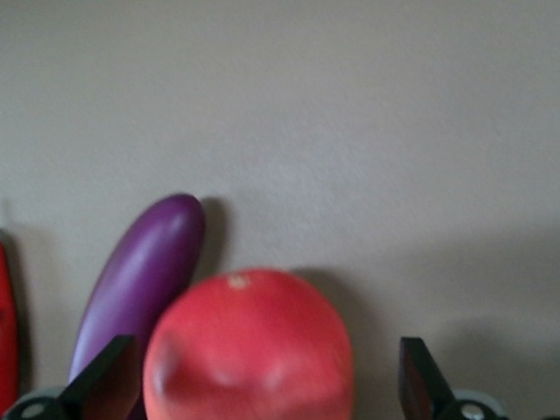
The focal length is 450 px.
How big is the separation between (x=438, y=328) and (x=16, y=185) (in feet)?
0.817

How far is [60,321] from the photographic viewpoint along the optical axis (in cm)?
25.8

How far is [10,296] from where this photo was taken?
0.263 m

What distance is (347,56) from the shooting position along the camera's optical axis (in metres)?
0.206

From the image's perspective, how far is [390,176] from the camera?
7.77 inches

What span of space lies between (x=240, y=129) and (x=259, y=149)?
0.61 inches

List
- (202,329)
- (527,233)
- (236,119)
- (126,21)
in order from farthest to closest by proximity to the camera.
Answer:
(126,21) → (236,119) → (527,233) → (202,329)

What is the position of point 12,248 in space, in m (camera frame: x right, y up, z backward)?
(-0.159, -0.022, -0.271)

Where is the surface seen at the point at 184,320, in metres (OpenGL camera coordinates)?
(-0.033, -0.039, -0.160)

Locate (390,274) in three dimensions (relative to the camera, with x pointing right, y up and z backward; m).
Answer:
(0.049, -0.029, -0.196)

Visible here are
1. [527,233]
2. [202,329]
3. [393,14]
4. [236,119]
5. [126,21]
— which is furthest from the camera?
[126,21]

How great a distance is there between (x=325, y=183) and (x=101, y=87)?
0.142 metres

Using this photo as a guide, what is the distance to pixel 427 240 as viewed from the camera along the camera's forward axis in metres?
0.191

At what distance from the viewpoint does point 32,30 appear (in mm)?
271

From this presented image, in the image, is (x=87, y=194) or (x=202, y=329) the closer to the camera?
(x=202, y=329)

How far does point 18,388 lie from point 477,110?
28.6 cm

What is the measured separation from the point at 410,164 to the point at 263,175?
0.070 metres

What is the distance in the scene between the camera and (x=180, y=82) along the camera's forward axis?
23.6 cm

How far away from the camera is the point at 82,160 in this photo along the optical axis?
256mm

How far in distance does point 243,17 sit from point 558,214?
173 millimetres

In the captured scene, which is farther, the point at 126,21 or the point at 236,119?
the point at 126,21

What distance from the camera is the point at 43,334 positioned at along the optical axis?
0.262m
